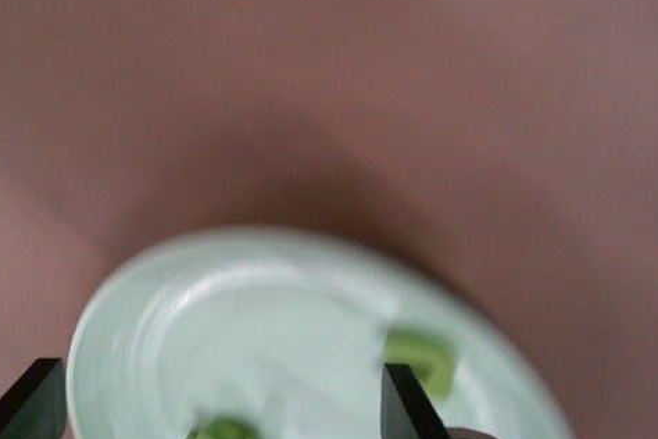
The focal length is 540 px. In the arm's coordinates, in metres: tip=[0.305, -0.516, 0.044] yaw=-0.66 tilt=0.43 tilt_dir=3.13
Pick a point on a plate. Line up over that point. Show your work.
Plate: pixel (258, 325)
Going straight down, the gripper lands at: (268, 315)
Error right in the image ≈ -0.004 m
Error up in the image ≈ -0.006 m
Image right, in the arm's axes = (cos(yaw), sin(yaw)) = (cos(-0.66), sin(-0.66)) = (0.790, -0.613)
Image up, in the arm's axes = (-sin(yaw), cos(yaw)) = (0.613, 0.790)
Move = error right * image right + error up * image up = -0.004 * (0.790, -0.613) + (-0.006) * (0.613, 0.790) = (-0.007, -0.002) m
Target = tip + move = (0.305, -0.516) + (-0.007, -0.002) = (0.298, -0.518) m
Distance to move = sqrt((-0.007)^2 + (-0.002)^2) = 0.007 m
Already lined up (within 0.02 m)? 0.007 < 0.02, so yes
